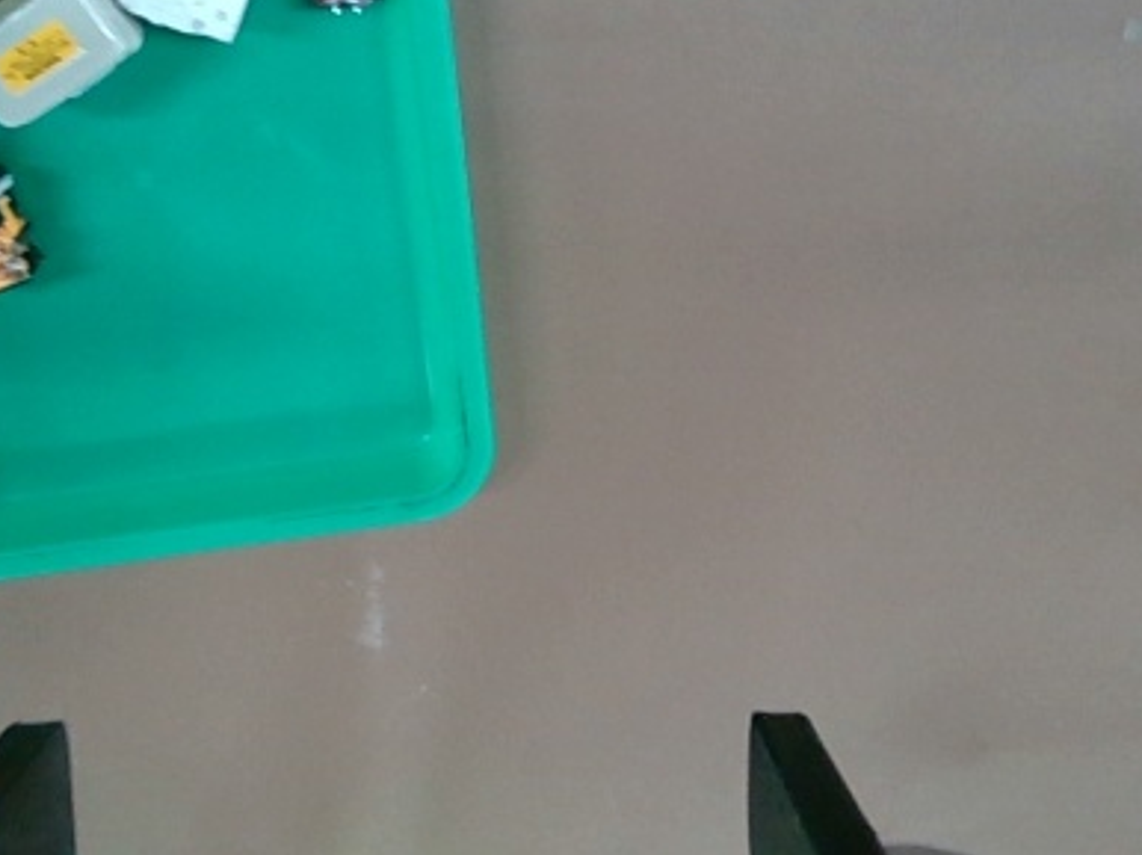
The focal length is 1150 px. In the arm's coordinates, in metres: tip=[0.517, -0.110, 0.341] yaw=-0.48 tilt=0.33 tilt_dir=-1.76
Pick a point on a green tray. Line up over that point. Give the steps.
Green tray: pixel (238, 359)
Where the gripper would land: (380, 137)
Offset right in the picture ≈ -0.069 m
Offset up in the picture ≈ -0.097 m
Picture right, in the arm's axes = (cos(yaw), sin(yaw)) = (cos(-0.48), sin(-0.48)) = (0.887, -0.462)
Picture up, in the arm's axes = (-sin(yaw), cos(yaw)) = (0.462, 0.887)
Move = offset right × picture right + offset up × picture up = -0.069 × (0.887, -0.462) + (-0.097) × (0.462, 0.887) = (-0.106, -0.054) m
Target = tip + move = (0.517, -0.110) + (-0.106, -0.054) = (0.411, -0.164) m
Distance to move = √((-0.106)² + (-0.054)²) = 0.119 m
Lined up before moving (within 0.02 m)? 0.119 ≥ 0.02, so no
